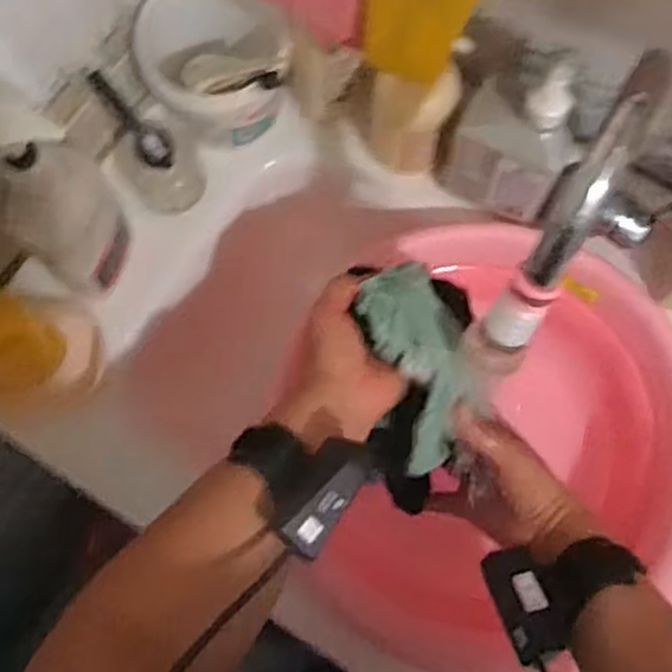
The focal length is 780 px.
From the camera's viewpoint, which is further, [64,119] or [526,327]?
[64,119]

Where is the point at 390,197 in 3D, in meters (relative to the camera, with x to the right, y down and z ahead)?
(0.054, -0.137, 0.768)

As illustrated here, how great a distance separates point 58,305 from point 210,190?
0.579 ft

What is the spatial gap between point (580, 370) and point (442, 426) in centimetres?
28.0

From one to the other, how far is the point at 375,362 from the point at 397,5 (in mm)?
233

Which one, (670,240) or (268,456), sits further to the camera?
(670,240)

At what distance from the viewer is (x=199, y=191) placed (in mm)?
741

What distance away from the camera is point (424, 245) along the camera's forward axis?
0.715m

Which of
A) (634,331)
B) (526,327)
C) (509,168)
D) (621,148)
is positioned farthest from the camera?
(634,331)

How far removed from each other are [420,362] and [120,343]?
1.058 feet

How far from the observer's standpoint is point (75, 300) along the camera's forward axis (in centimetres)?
70.5

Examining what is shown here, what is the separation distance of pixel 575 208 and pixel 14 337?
1.461 ft

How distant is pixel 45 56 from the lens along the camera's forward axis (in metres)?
0.595

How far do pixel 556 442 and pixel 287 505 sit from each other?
42.2cm

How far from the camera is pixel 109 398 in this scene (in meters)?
0.736

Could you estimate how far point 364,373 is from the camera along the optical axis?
53.6cm

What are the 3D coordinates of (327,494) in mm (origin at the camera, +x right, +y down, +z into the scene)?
(-5, 91, 456)

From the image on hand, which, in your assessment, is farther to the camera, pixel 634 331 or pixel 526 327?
pixel 634 331

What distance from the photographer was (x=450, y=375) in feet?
1.795

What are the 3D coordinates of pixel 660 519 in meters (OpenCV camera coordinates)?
(0.276, 0.156, 0.678)

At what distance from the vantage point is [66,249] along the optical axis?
607 mm

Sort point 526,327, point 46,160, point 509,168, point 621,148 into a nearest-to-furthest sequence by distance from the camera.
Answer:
1. point 621,148
2. point 526,327
3. point 46,160
4. point 509,168

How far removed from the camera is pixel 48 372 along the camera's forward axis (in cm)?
69.9
